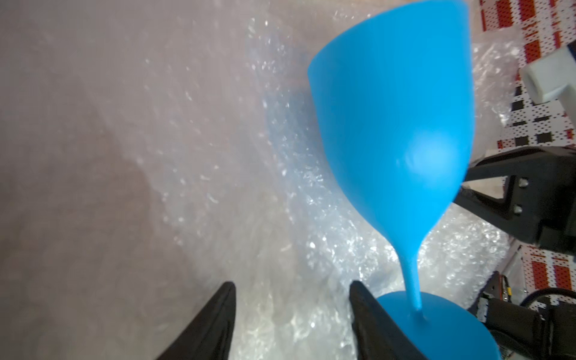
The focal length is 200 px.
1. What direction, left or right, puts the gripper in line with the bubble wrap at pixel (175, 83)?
left
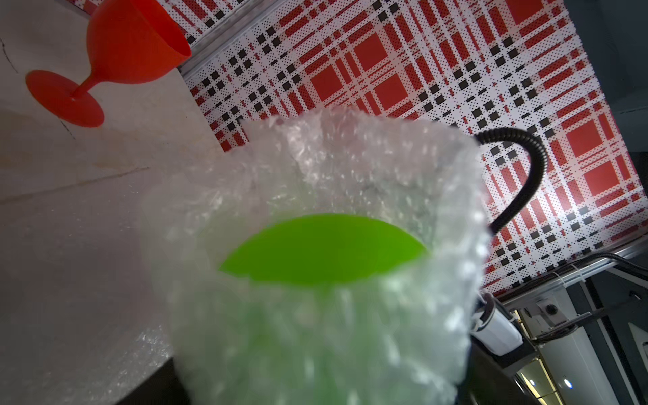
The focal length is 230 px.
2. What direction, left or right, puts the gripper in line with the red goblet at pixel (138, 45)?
left
